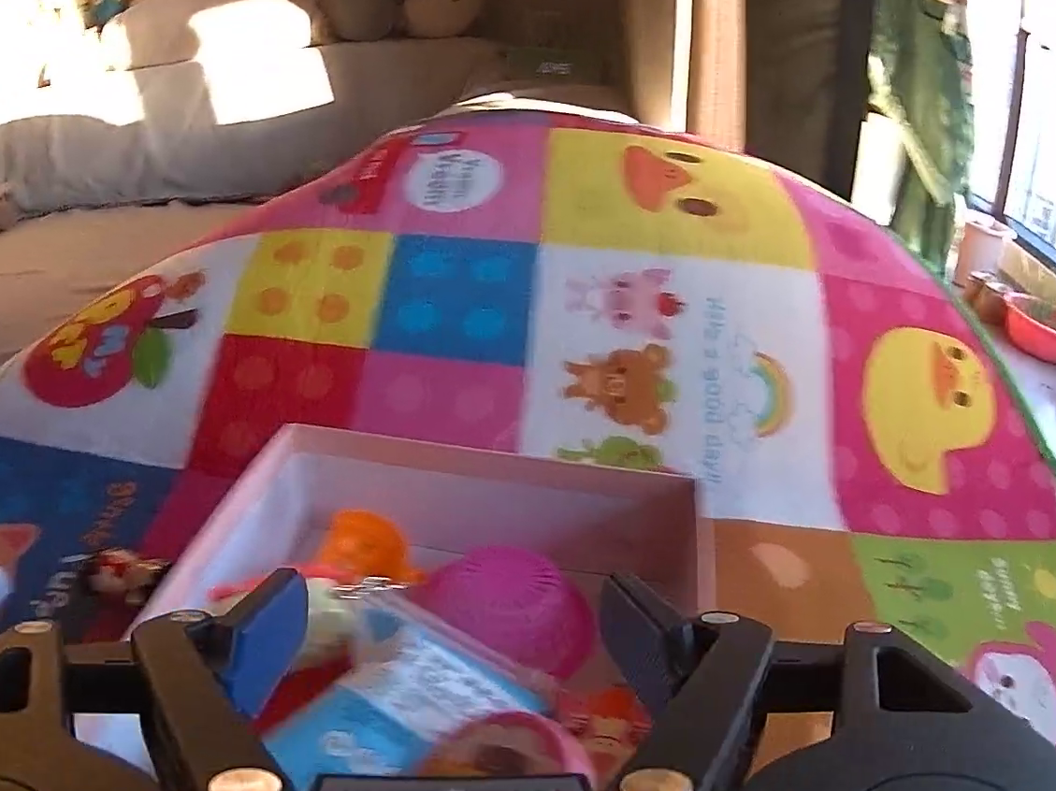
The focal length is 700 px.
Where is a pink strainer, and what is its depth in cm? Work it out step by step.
Location: (512, 601)
Edge pixels: (451, 563), (592, 648)
Size in the image = sqrt((592 - 451)^2 + (648 - 563)^2) = 165 px
Actual size: about 7.2 cm
Distance from the camera = focal length * actual size / size in the image = 700 * 7.2 / 165 = 30.5 cm
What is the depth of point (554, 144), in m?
0.530
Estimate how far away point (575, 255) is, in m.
0.451
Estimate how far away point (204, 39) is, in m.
1.068
